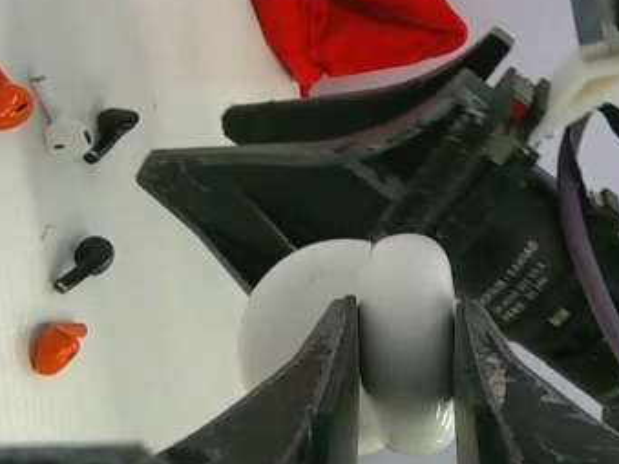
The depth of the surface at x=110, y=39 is 341 millimeters.
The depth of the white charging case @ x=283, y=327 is 161 millimeters.
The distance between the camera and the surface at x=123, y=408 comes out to 329 millimeters.
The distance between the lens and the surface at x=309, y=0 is 639 millimeters.
